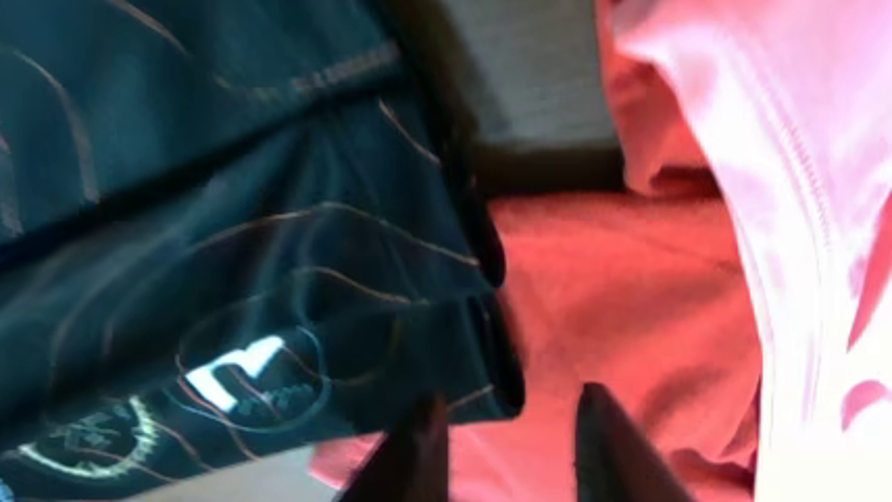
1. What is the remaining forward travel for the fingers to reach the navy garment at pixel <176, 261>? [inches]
~2.6 in
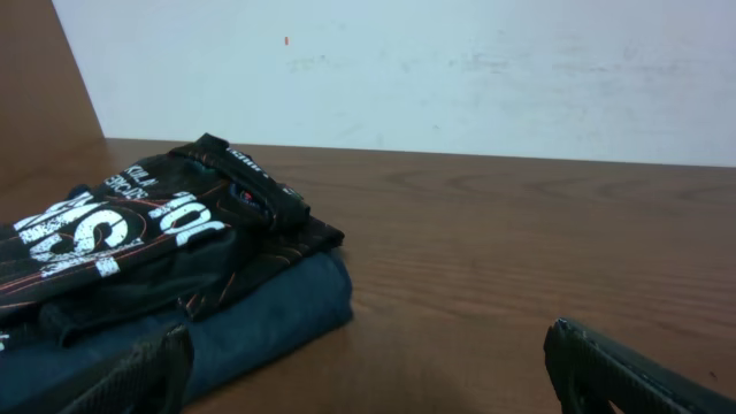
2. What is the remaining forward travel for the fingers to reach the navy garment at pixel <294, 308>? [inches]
~5.5 in
